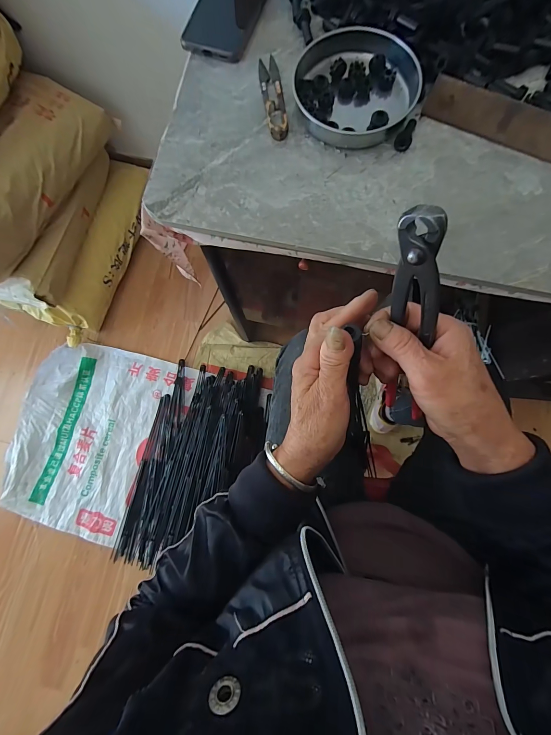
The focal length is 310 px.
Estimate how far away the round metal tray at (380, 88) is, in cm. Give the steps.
Edge pixels: (293, 85), (423, 85)
True size ≈ 14.8 cm
Apparent size = 423 - 293 = 130 px
Depth = focal length × true size / apparent size = 310 × 14.8 / 130 = 35.3 cm
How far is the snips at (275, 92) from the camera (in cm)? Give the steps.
Edge pixels: (269, 55), (284, 139)
True size ≈ 10.2 cm
Apparent size = √((284 - 269)² + (139 - 55)²) = 85 px
Depth = focal length × true size / apparent size = 310 × 10.2 / 85 = 37.2 cm
